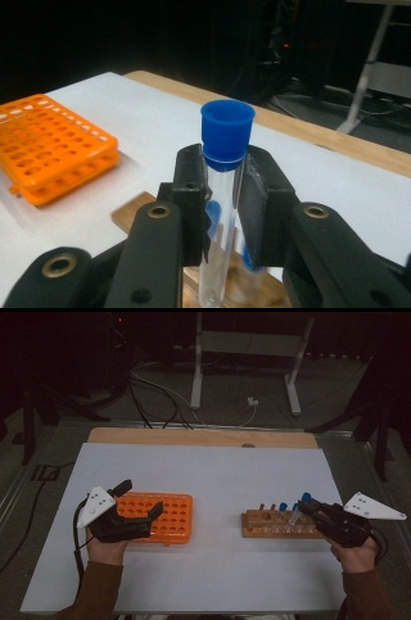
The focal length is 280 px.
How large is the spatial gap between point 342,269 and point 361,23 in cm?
222.2

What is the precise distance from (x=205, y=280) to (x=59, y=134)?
1.131 feet

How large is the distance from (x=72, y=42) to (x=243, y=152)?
4.644ft

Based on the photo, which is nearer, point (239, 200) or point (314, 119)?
point (239, 200)

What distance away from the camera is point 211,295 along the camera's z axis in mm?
116

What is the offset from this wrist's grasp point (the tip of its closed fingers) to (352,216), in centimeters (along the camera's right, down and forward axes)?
(16.1, 6.4, 20.7)

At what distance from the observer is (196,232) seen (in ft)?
0.251

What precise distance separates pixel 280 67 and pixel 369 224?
1.885 meters

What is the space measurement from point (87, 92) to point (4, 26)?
70.7cm

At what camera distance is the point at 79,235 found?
0.295 m

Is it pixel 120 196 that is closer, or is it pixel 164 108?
pixel 120 196

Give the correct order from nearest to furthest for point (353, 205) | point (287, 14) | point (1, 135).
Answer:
point (353, 205)
point (1, 135)
point (287, 14)

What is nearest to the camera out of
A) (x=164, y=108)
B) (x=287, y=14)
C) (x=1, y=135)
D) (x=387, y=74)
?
(x=1, y=135)

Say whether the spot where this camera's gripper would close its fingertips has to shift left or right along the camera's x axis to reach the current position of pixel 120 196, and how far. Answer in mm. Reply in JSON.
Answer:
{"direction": "left", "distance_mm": 111}

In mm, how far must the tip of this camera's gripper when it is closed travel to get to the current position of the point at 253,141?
343

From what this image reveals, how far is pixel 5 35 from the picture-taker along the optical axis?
1009 mm

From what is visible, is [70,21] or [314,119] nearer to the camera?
[70,21]

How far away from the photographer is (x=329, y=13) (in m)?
1.542

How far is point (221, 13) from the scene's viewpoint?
151.8 cm

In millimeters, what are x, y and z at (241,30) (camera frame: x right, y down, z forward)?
(190, -671, 1515)

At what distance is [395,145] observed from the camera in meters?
1.563

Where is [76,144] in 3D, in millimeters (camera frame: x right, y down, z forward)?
(-168, -13, 356)

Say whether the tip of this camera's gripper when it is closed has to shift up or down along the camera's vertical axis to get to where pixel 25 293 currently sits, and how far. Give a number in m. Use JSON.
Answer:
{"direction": "down", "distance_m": 0.017}

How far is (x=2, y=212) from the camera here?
0.321 meters

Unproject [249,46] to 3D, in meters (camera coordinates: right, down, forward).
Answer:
(0.242, -0.590, 1.543)

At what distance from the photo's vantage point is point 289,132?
1.656 ft

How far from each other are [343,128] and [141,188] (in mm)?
1575
